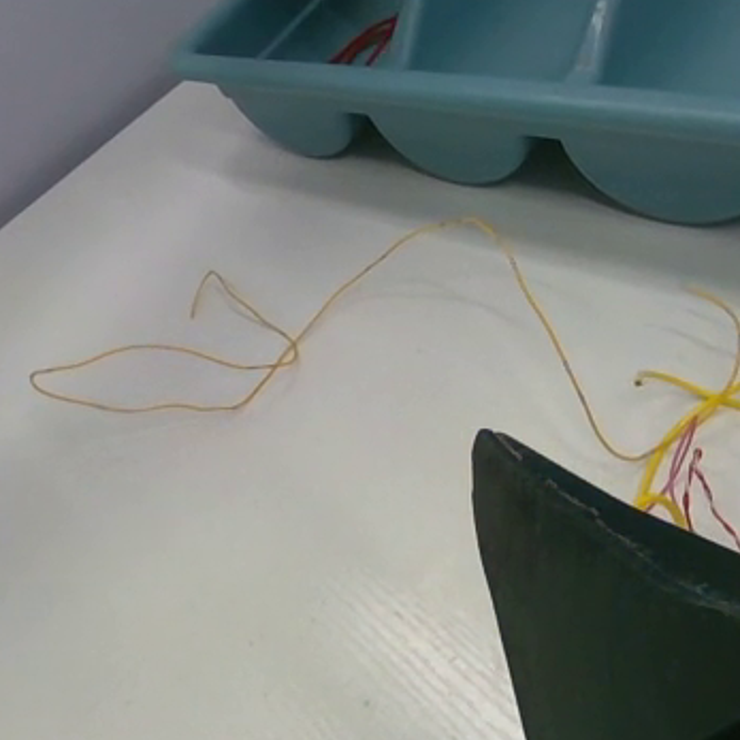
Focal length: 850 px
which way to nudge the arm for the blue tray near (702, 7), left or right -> right
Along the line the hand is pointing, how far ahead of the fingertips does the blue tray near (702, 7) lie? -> 35.6 cm
